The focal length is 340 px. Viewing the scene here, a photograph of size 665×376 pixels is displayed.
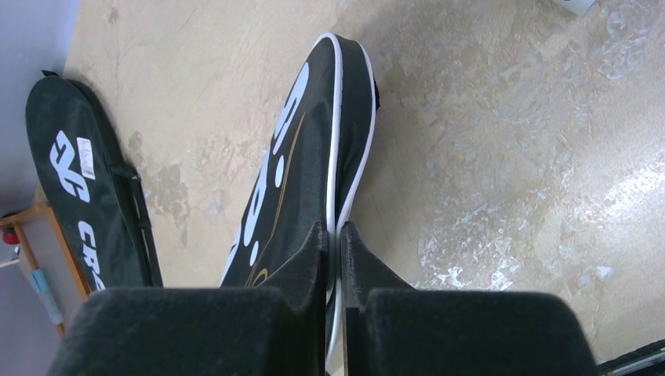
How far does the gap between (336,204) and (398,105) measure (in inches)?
7.32

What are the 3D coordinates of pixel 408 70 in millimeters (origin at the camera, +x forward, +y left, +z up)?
(284, -58, 103)

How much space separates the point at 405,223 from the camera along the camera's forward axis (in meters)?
0.316

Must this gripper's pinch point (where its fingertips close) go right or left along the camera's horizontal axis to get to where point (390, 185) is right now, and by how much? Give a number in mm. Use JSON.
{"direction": "right", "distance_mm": 49}

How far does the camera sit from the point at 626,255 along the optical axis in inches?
9.56

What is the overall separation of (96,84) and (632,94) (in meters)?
0.610

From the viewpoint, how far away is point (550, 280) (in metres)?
0.270

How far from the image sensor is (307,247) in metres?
0.110

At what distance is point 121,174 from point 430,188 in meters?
0.430

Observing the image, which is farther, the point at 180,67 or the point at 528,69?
the point at 180,67

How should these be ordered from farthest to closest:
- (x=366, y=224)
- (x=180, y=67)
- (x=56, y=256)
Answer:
(x=56, y=256), (x=180, y=67), (x=366, y=224)

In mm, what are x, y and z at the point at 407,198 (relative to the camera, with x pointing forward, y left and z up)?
(309, -62, -4)

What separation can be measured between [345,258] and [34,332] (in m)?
0.960

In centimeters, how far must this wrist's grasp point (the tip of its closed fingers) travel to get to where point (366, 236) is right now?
19.3

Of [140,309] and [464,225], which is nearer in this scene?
[140,309]

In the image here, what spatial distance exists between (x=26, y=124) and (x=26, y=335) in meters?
0.482

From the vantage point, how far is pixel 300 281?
8.3 cm

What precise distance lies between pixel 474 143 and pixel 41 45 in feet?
1.990

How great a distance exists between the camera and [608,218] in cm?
24.3

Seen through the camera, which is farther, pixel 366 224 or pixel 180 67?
pixel 180 67

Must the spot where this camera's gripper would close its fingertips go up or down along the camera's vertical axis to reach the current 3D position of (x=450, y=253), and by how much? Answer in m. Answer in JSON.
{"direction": "down", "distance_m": 0.038}

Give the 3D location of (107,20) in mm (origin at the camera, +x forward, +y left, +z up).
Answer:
(443, 305, 228)

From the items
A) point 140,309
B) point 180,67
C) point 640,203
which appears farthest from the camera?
point 180,67

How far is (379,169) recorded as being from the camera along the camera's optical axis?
315 mm

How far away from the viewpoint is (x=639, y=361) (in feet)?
0.832

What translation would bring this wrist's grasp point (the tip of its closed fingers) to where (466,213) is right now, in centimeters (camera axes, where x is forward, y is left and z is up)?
(13.9, -11.0, -0.2)

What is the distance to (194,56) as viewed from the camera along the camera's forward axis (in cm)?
38.7
